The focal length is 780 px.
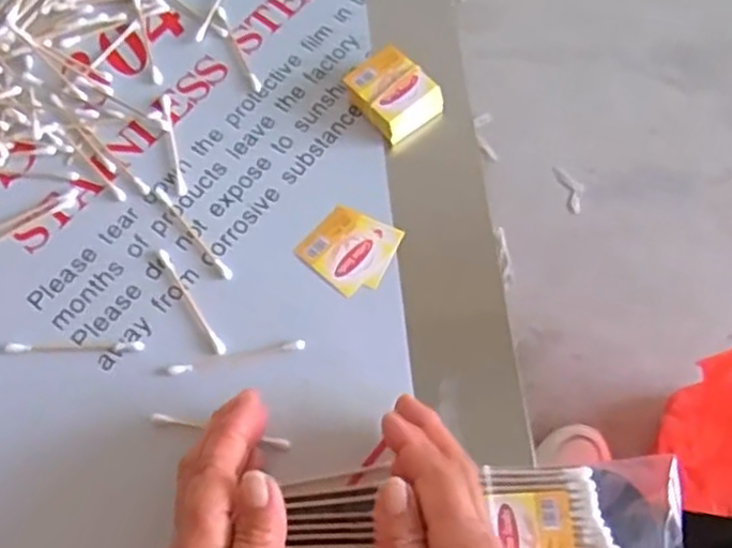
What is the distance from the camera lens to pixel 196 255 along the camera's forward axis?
444mm

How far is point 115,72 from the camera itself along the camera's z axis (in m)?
0.50

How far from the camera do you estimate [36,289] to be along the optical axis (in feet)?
1.43

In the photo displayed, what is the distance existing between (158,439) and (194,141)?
7.16 inches

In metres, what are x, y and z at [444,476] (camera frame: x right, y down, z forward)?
(0.033, 0.084, 0.323)

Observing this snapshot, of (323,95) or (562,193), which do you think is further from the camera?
(562,193)

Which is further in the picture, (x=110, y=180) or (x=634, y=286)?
(x=634, y=286)

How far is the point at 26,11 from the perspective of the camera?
1.681ft

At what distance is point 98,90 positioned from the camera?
49.1 centimetres

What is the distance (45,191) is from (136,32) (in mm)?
125

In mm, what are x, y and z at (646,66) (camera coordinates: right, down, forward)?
(375, -276, 1039)

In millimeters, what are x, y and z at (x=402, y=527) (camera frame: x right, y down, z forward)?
(15, 102, 315)

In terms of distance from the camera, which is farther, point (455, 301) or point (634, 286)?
point (634, 286)

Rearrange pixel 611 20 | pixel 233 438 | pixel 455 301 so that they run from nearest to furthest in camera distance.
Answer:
pixel 233 438
pixel 455 301
pixel 611 20

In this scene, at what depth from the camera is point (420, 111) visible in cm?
46.4

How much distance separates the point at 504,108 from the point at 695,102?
0.25 m

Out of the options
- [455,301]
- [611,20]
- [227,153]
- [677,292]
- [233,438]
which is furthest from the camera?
[611,20]

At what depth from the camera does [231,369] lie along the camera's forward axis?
1.360ft

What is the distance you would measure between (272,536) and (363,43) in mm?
319

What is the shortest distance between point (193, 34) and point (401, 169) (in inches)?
6.65

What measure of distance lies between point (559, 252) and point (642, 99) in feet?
0.83

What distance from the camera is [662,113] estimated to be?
100.9 centimetres

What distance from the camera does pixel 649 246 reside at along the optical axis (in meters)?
0.93
